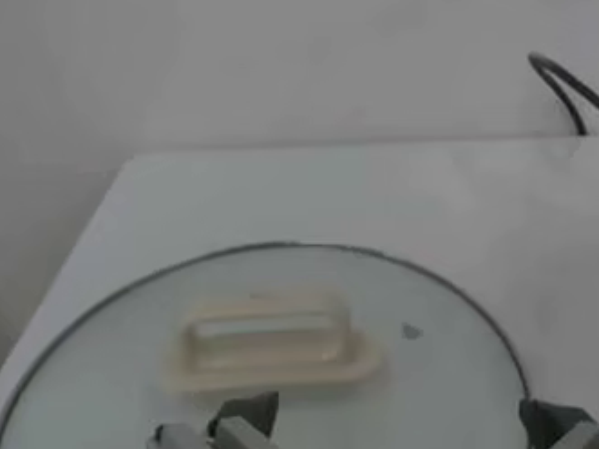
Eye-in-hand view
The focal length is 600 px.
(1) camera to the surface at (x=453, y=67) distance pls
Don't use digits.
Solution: twenty-one inches
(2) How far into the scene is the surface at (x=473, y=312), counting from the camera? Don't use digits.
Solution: fourteen inches
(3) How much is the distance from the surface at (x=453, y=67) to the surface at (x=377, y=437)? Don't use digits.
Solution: fifteen inches
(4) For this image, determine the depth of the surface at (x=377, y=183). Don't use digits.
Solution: twenty inches
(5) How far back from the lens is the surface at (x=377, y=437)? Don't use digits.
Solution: eleven inches
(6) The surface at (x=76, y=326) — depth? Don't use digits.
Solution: fifteen inches
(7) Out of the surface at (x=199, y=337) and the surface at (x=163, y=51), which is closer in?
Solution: the surface at (x=199, y=337)
